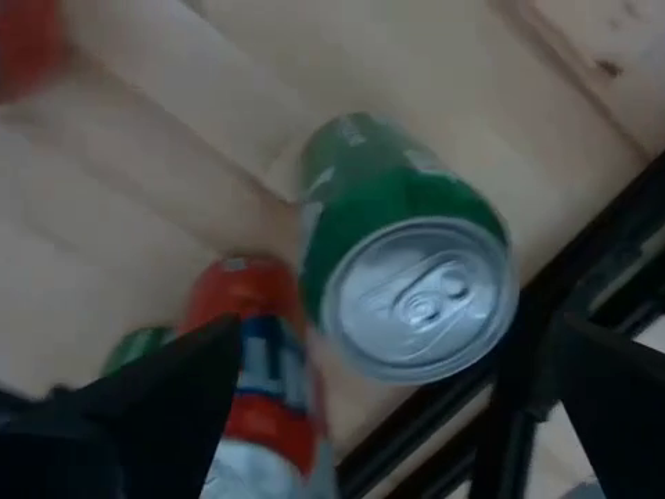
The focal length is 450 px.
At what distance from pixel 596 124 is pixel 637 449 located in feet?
0.67

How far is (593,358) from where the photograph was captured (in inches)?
3.33

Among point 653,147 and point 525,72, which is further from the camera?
point 653,147

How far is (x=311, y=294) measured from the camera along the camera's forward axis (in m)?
0.12

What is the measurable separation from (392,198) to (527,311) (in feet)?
0.61

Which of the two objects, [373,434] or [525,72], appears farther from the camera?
[373,434]

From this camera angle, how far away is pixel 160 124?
211 millimetres

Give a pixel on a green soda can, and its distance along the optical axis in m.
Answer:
(405,250), 0.112 m

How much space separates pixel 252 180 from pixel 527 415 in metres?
0.19

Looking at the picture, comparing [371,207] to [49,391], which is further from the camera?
[49,391]

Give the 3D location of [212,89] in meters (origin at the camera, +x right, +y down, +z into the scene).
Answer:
(-0.055, -0.073, 0.206)

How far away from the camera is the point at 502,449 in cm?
22.9

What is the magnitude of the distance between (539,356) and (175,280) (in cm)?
20.7

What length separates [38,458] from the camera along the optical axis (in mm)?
46

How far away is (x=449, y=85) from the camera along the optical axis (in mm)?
215

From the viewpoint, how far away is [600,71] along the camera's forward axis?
21.8 centimetres

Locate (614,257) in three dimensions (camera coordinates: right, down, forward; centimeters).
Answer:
(15.7, 0.4, 24.4)

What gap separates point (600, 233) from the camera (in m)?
0.24
